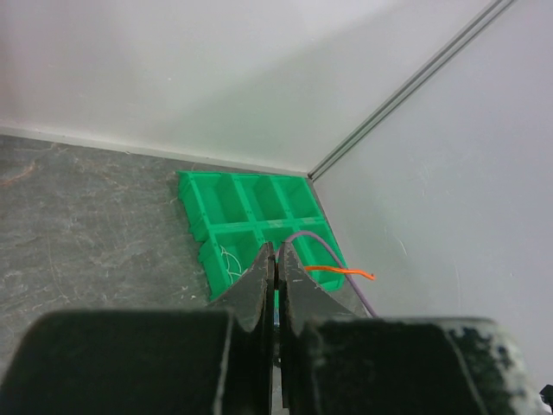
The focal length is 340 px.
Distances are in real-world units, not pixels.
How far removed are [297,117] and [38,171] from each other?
0.596 meters

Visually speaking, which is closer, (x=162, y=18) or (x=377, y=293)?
(x=162, y=18)

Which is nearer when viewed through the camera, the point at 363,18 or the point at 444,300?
the point at 363,18

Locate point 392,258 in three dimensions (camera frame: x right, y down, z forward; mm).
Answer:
(310, 142, 947)

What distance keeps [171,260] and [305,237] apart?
371 mm

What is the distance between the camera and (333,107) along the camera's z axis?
0.918 m

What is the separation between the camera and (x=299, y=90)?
82.0cm

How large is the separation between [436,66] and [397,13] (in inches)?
8.60

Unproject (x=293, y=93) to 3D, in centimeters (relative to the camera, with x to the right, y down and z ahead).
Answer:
(2.8, -27.9, 82.6)

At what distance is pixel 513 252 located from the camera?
733 mm

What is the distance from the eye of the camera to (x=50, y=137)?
0.675 meters

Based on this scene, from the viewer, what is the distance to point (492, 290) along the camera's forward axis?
759mm

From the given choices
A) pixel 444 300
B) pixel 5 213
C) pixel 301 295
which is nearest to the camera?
pixel 301 295

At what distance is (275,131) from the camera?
0.927 m

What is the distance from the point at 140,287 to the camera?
24.47 inches

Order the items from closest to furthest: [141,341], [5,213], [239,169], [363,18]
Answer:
[141,341] < [5,213] < [363,18] < [239,169]

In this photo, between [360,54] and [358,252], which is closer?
[360,54]

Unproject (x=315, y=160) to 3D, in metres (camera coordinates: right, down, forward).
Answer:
(0.112, -0.158, 1.122)

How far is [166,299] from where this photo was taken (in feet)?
2.089

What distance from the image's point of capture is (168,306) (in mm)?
633

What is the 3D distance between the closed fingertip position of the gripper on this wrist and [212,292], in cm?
58.5

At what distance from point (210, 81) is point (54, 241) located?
16.82 inches

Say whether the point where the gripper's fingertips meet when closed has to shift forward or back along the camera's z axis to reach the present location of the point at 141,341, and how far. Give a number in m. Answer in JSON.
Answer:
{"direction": "back", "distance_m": 0.117}

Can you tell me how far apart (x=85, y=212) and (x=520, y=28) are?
99.4 centimetres

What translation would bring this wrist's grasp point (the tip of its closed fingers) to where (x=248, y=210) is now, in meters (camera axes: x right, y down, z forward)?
(-0.074, -0.014, 0.629)

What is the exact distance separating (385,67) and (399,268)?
1.741 feet

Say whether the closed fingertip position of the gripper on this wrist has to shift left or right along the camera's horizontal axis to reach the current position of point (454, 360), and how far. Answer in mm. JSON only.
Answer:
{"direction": "right", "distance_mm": 18}
